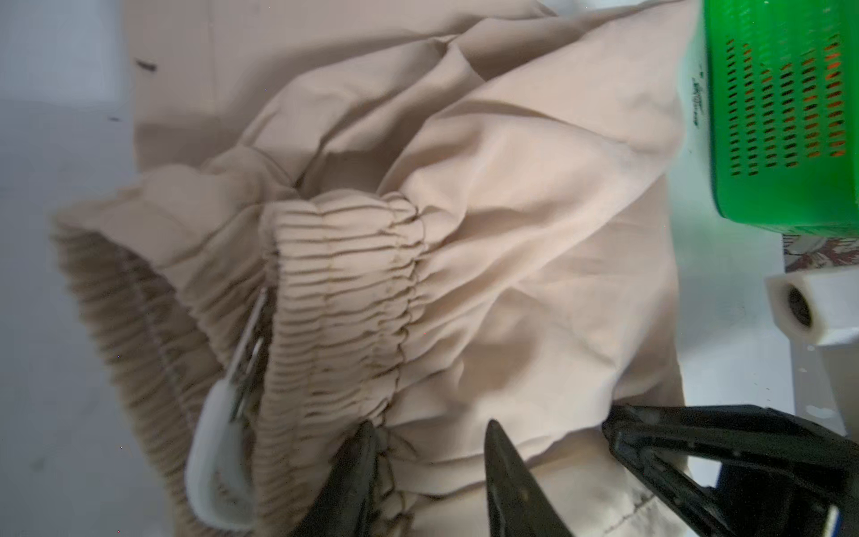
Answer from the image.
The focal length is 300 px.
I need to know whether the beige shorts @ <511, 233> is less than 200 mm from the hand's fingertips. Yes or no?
yes
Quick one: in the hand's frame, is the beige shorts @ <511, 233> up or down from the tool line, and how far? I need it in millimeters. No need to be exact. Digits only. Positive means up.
+48
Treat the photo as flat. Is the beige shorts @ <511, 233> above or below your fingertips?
above
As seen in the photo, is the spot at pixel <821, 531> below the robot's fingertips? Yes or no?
yes
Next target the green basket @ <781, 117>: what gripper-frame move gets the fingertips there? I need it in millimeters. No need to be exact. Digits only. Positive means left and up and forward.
-313, +75, +222
